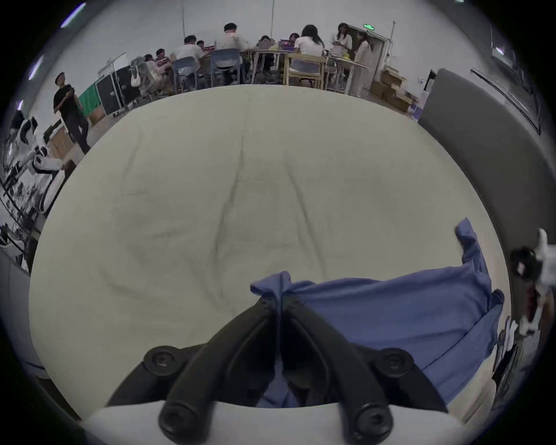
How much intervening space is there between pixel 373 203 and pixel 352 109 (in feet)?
1.782

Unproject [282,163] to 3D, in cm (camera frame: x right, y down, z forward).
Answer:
(0.8, -10.9, 28.7)

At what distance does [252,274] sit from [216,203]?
11.9 cm

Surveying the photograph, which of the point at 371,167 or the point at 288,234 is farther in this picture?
the point at 371,167

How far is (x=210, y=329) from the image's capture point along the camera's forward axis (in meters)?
0.145

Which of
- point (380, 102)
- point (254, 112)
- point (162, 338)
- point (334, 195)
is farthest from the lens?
point (380, 102)

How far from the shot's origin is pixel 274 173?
0.271 m

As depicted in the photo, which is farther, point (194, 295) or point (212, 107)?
point (212, 107)

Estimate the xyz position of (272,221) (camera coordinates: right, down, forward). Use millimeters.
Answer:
(-7, -3, 222)

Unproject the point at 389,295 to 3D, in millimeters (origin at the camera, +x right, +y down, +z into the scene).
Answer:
(135, 87, 157)

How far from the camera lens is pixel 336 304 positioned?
0.518 feet

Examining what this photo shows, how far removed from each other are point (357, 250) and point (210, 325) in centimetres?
20.6

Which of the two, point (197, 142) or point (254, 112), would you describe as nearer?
point (197, 142)

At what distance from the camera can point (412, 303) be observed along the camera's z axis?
15.5cm

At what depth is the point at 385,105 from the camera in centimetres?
282.8

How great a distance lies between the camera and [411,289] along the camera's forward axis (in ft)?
0.505

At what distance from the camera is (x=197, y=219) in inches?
8.46

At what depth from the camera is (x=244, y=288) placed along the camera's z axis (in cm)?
17.4

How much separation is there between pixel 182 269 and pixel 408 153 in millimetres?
634

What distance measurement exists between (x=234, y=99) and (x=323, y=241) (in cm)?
61.0

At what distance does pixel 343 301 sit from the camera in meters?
0.159

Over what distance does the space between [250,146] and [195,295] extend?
28.6 cm

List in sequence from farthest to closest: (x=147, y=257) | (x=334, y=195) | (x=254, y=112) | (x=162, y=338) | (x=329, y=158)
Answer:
(x=254, y=112) → (x=329, y=158) → (x=334, y=195) → (x=147, y=257) → (x=162, y=338)
